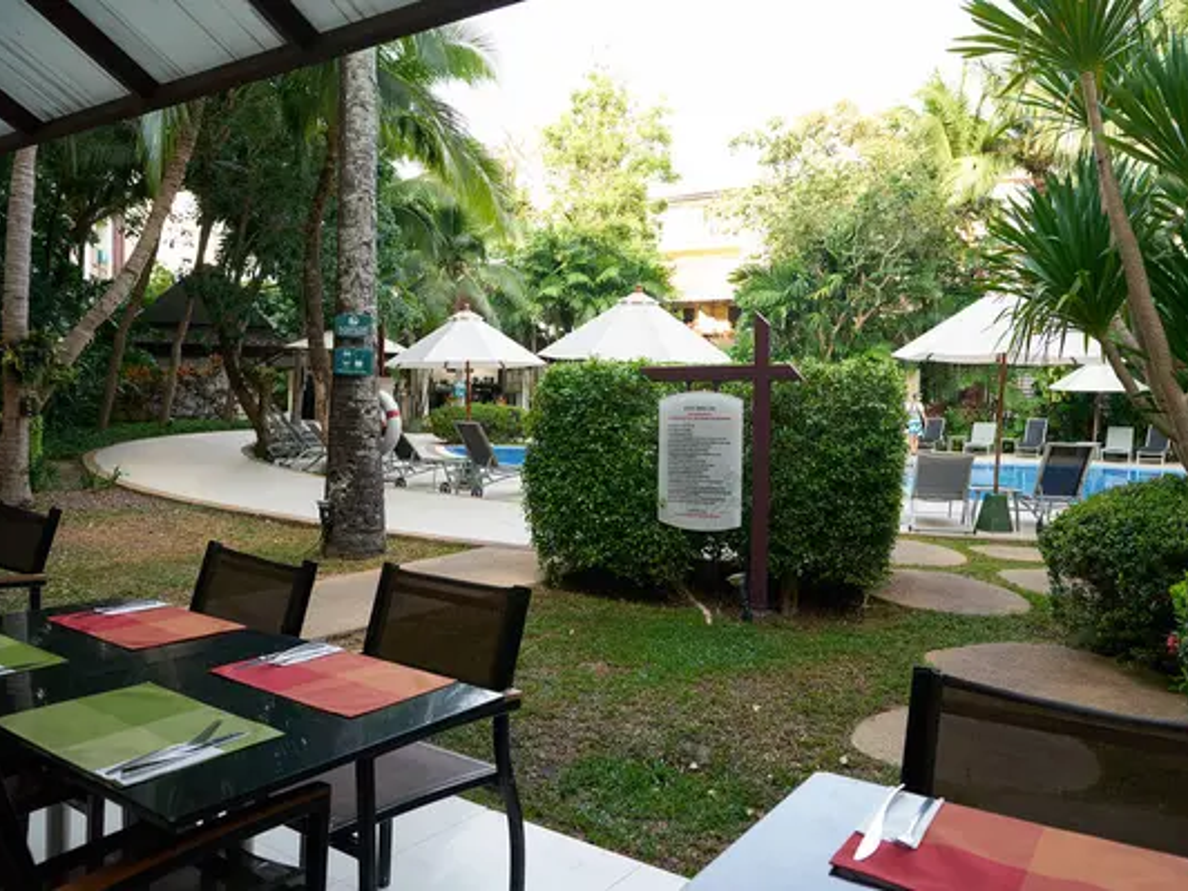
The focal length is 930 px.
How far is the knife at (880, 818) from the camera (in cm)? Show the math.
Opposite edges: (893, 787), (861, 861)
Real size across the view ≈ 13.4 cm
Size in pixels = sqrt((893 - 861)^2 + (861 - 787)^2) = 81 px
Distance from the camera = focal length * real size / size in pixels = 930 * 13.4 / 81 = 153.9 cm
